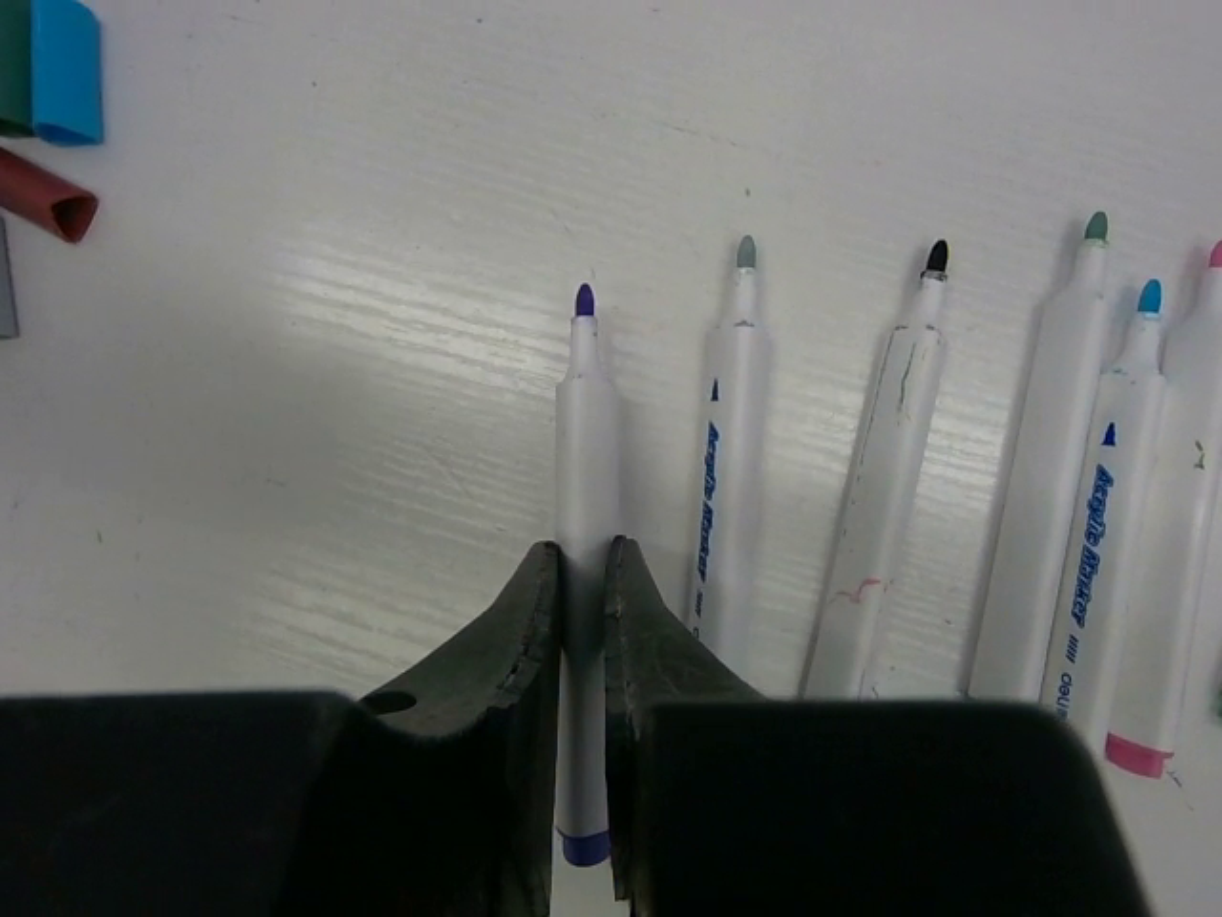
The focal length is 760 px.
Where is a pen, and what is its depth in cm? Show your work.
Position in the image: (881, 491)
Endpoints: (853, 464), (916, 478)
Apparent span = √((916 - 853)² + (478 - 464)²) = 65 px
Physical span ≈ 1.3 cm
Depth = focal length × physical span / apparent span = 760 × 1.3 / 65 = 15.2 cm
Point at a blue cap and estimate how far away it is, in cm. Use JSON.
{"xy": [65, 52], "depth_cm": 16.5}
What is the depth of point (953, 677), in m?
0.159
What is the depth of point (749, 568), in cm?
16.3
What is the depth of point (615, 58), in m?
0.165
